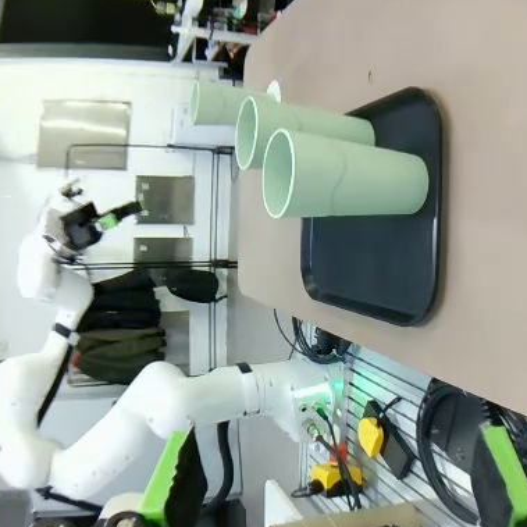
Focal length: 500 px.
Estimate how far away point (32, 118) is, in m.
3.65
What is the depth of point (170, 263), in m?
4.21
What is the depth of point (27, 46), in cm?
353.0
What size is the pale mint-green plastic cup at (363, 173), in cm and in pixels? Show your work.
Actual span ≈ 17.2 cm
Opposite edges: (263, 173), (427, 173)
Apparent span = 427 − 263 = 164 px
